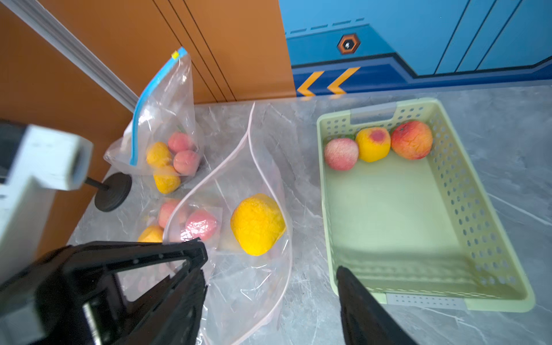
Distance from the claw tips to the green basket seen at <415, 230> is estimated at 34.4 centimetres.
Distance from the claw tips to the peach seen at <411, 137> is estimated at 37.1 centimetres.
